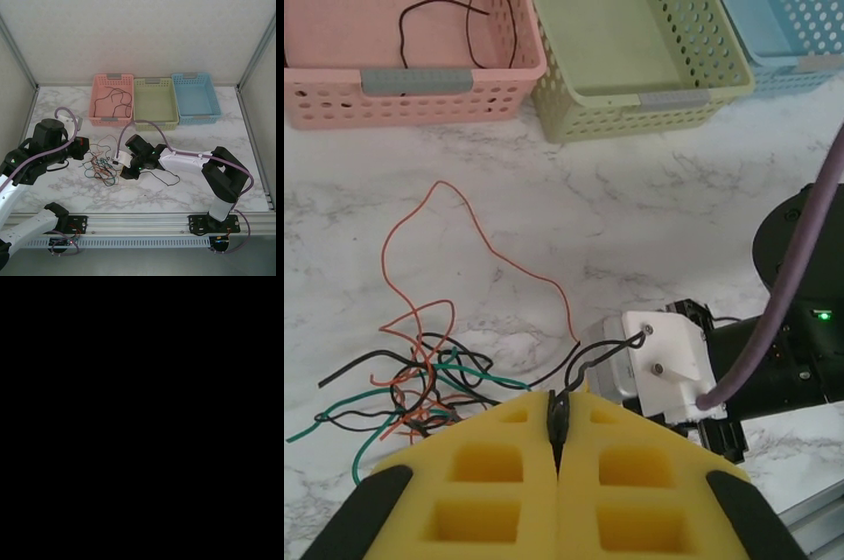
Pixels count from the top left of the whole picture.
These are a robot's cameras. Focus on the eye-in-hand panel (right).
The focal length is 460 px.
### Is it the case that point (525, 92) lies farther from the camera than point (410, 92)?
Yes.

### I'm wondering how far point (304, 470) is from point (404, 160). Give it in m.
Around 0.254m, point to point.

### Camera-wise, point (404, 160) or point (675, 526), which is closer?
The nearer one is point (675, 526).

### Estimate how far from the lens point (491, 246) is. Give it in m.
It's 0.398m away.

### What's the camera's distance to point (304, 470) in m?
It's about 0.307m away.

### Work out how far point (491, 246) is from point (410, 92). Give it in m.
Roughly 0.137m in a straight line.

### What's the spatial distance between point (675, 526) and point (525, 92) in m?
Looks like 0.389m.

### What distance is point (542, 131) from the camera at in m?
Roughly 0.449m.

